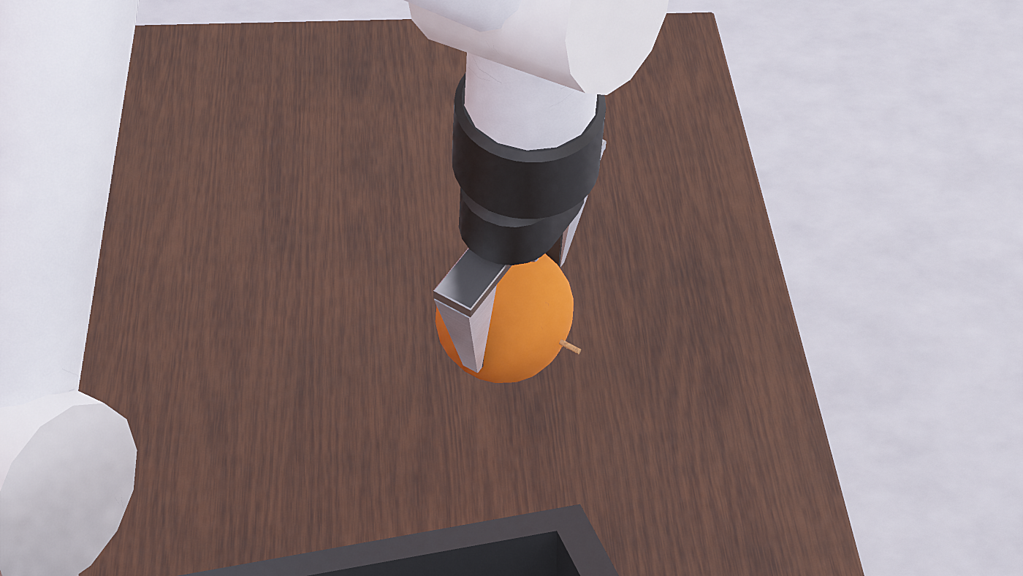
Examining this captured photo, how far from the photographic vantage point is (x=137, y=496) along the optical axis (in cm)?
127.4

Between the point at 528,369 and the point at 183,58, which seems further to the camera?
the point at 183,58

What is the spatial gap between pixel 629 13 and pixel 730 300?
40.6cm

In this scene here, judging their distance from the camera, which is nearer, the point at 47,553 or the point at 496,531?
the point at 496,531

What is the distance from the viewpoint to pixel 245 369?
1.367 metres

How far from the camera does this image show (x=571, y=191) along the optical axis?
111.6cm

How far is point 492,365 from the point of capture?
1.209 m

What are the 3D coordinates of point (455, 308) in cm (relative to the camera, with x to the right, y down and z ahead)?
(-2.4, 0.8, 114.2)

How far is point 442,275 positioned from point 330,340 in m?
0.085

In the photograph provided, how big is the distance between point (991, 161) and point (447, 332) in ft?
6.465

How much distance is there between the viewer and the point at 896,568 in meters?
2.444

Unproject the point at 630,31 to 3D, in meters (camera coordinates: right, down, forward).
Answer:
(0.046, -0.099, 1.045)

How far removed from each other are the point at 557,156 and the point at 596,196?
424mm

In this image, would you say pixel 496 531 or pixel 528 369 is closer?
pixel 496 531

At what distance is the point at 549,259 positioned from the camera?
1224 millimetres

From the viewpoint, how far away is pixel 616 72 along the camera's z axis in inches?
41.21

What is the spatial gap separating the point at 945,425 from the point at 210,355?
4.554 ft

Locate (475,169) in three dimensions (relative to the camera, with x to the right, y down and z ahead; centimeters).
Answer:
(-1.5, -4.9, 111.0)

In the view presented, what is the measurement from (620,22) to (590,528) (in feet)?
0.773

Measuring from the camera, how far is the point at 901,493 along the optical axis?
2.541 metres

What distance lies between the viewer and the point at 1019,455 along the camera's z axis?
8.514ft

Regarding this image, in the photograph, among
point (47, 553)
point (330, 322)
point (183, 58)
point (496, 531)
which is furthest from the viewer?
point (183, 58)

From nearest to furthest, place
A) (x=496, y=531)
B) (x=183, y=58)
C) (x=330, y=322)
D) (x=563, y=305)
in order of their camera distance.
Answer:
(x=496, y=531) < (x=563, y=305) < (x=330, y=322) < (x=183, y=58)
